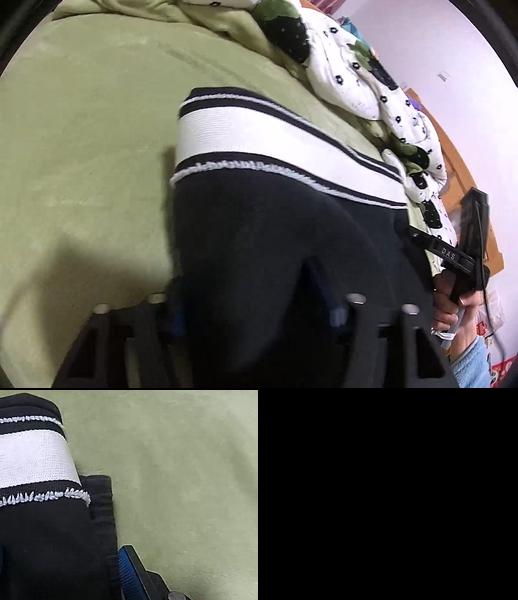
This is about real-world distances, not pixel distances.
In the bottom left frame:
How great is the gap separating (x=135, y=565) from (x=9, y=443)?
0.291 ft

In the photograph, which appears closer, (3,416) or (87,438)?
(3,416)

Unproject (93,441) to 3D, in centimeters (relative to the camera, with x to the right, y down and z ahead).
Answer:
(-2.8, -4.4, 19.6)

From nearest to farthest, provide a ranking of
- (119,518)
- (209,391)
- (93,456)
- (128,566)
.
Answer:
1. (128,566)
2. (119,518)
3. (93,456)
4. (209,391)

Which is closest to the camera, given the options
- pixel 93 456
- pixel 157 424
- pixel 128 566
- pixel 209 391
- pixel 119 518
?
pixel 128 566

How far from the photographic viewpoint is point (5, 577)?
0.315ft

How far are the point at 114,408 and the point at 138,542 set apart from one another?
0.422 feet

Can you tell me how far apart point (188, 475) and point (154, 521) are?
0.049m

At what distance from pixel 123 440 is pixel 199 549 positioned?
4.15 inches

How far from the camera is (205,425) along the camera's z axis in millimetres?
217

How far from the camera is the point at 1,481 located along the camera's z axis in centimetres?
11.0

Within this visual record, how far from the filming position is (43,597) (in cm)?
9.5

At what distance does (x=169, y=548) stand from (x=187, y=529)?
1.9 centimetres

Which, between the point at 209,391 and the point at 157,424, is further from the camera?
the point at 209,391

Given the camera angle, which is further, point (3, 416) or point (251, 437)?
point (251, 437)

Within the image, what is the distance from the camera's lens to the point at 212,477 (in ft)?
0.611

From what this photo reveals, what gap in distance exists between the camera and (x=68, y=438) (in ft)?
0.641

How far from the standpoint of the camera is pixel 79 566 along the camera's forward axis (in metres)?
0.104

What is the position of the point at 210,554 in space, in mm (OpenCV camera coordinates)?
(56, 39, 154)

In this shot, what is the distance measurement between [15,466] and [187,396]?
0.197 meters

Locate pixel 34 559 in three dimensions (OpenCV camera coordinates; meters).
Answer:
(-0.042, 0.030, 0.101)

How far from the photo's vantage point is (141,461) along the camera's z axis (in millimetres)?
189

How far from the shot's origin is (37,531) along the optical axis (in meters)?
0.106
